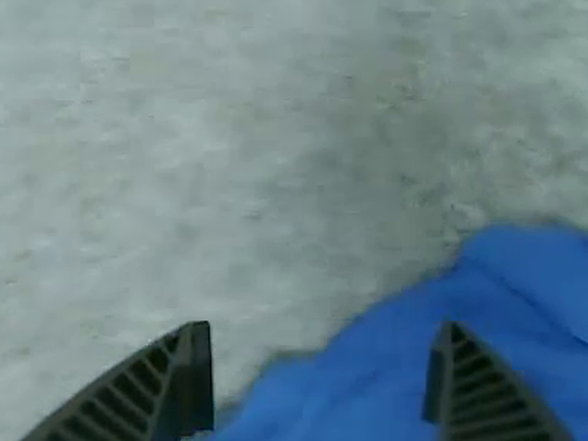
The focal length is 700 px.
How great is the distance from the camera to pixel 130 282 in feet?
0.88

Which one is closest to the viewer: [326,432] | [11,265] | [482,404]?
[482,404]

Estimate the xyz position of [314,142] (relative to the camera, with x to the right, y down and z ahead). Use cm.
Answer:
(0.8, -3.1, 27.6)

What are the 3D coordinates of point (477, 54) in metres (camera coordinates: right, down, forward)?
(0.071, -0.065, 0.278)

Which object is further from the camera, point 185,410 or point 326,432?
point 326,432

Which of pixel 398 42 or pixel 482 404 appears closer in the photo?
pixel 482 404

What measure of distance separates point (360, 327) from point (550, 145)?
0.323 ft

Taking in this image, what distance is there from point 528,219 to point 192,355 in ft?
0.58

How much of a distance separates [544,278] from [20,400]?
0.652 ft

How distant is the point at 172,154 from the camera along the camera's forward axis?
280 mm

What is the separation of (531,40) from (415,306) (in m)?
0.11

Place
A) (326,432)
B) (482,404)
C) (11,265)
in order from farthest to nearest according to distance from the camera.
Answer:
(11,265)
(326,432)
(482,404)

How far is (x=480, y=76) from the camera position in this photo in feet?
0.91

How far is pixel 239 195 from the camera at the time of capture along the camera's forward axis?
27.4cm

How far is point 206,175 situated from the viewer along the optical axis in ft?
0.91

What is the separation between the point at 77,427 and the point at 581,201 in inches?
8.41

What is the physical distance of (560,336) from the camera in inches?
9.78

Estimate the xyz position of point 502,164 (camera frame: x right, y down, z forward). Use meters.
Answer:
(0.078, -0.021, 0.267)

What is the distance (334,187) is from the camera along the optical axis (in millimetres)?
271

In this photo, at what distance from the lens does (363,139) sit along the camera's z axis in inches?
10.80

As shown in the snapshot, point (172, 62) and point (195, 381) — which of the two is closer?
point (195, 381)

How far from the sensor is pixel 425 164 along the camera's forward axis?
0.885 ft
